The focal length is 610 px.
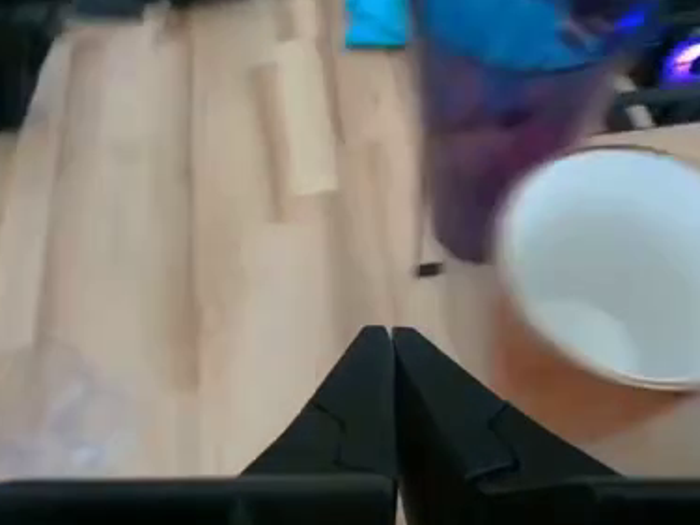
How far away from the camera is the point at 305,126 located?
0.596 m

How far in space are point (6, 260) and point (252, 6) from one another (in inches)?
15.13

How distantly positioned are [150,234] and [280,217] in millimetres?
119

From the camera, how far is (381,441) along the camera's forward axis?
6.6cm

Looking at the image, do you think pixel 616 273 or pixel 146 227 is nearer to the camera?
pixel 616 273

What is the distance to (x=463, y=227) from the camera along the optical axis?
312 millimetres

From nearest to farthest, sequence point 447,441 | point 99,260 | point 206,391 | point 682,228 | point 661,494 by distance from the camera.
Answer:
1. point 661,494
2. point 447,441
3. point 682,228
4. point 206,391
5. point 99,260

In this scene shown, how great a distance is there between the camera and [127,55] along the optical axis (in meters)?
0.662

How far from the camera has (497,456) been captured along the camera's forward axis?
6.3 cm

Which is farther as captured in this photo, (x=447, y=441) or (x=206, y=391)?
(x=206, y=391)

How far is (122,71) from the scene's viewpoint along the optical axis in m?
0.650

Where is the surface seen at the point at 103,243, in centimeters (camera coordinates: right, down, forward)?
(-22.3, -1.7, 54.2)

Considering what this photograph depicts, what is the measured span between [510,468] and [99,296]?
0.511 m

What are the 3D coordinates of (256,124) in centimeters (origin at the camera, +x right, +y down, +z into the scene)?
(-9.3, -13.8, 60.1)

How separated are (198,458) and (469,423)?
0.415 meters

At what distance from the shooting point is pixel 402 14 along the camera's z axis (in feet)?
2.102

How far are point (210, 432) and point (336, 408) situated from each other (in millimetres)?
411

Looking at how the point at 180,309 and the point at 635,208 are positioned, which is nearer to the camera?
the point at 635,208

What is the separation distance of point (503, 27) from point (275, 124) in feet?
1.195

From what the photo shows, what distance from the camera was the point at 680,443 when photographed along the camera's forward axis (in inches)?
11.39

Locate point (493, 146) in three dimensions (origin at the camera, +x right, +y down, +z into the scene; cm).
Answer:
(5.7, -4.6, 24.2)

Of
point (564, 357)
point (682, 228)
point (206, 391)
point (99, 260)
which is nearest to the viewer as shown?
point (564, 357)

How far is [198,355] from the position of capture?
48.6 cm
